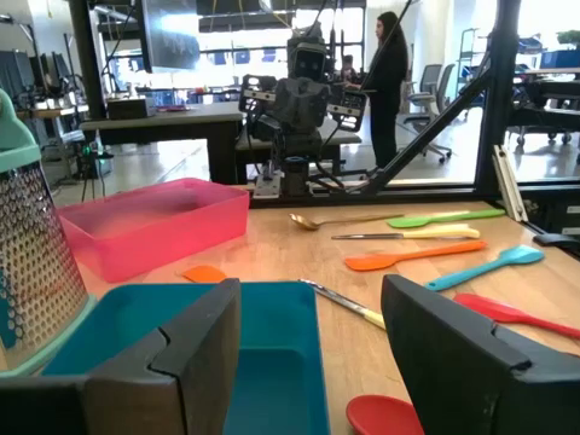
**need distance point 174,279 to point 254,100
Use mm. Answer in JSON.**
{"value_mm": 285}

**Less than 1000 millimeters from the camera: is that where point 174,279 is? Answer in JSON.**
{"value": true}

**how far apart point 39,222 and point 297,74
Use mm. Answer in JSON.**
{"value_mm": 404}

